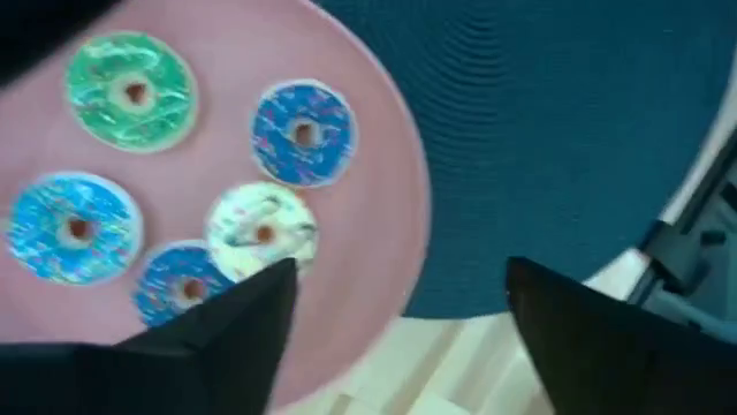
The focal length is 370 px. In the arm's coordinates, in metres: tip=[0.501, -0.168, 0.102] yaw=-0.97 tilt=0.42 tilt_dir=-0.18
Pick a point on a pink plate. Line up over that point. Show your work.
Pink plate: pixel (344, 69)
Where the gripper would land: (343, 240)
Error right in the picture: about -0.003 m
Error up in the picture: about 0.079 m
Picture right, in the arm's axes = (cos(yaw), sin(yaw)) = (cos(-0.97), sin(-0.97)) = (0.565, -0.825)
Picture up, in the arm's axes = (-sin(yaw), cos(yaw)) = (0.825, 0.565)
Move = error right * picture right + error up * picture up = -0.003 * (0.565, -0.825) + 0.079 * (0.825, 0.565) = (0.063, 0.047) m
Target = tip + move = (0.501, -0.168) + (0.063, 0.047) = (0.564, -0.121) m
Distance to move = sqrt(0.063^2 + 0.047^2) = 0.079 m
Lined up before moving (within 0.02 m)? 0.079 >= 0.02, so no
